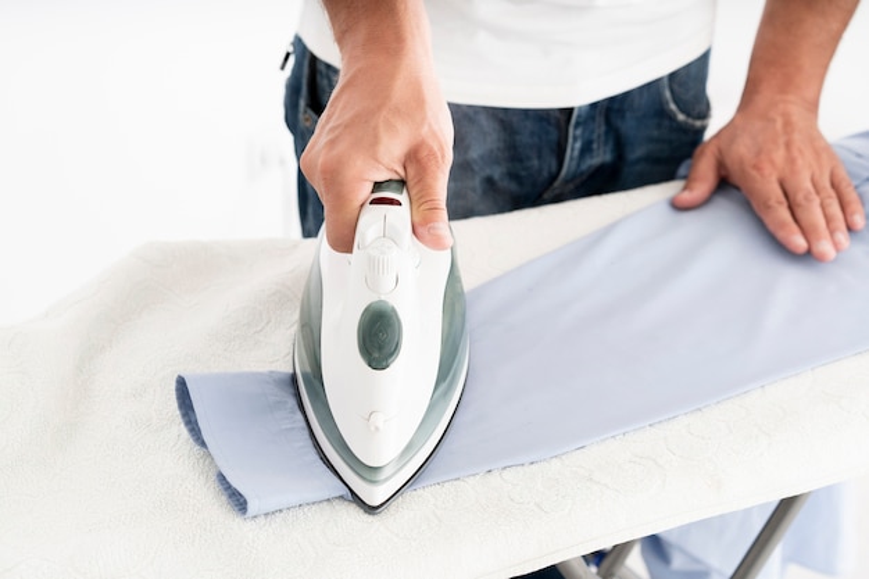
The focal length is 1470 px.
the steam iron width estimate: 11.6 cm
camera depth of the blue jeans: 133.8 cm
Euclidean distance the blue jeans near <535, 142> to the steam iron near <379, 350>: 41.5 cm
